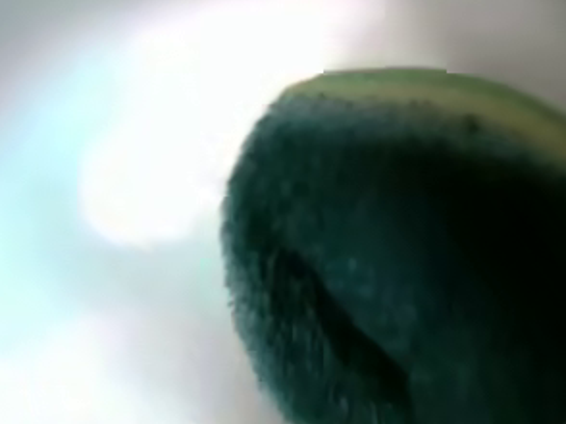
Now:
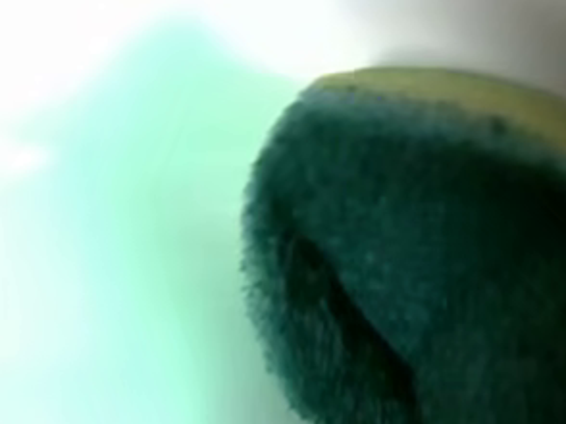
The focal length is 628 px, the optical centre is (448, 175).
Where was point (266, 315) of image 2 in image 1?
moved
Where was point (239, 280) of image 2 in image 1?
moved
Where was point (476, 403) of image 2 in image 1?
on the gripper
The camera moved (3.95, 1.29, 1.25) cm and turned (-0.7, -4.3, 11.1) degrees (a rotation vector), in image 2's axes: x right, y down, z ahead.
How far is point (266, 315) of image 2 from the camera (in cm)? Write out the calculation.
In image 1: it moved, so can't triangulate
Depth ≈ 8.4 cm
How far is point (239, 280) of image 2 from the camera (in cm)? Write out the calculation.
In image 1: it moved, so can't triangulate
Depth ≈ 9.2 cm
